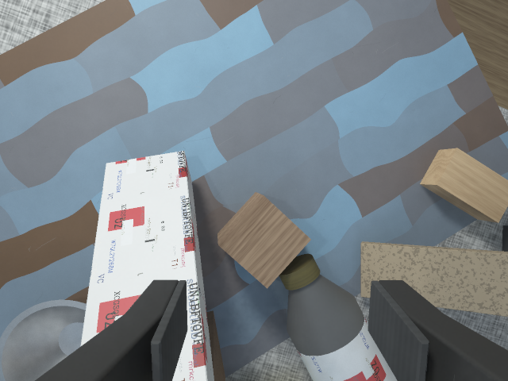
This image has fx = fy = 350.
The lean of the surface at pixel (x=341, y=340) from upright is 86 deg.
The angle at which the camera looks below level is 83 deg.
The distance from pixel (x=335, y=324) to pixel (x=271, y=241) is 7cm.
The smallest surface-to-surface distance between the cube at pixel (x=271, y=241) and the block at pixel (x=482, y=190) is 12cm.
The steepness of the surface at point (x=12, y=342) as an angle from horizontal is 61 deg.
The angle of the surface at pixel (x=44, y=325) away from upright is 43 deg.
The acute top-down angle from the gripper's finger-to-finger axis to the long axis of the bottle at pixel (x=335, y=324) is 62 deg.
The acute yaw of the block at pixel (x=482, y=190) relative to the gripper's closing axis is 29 deg.
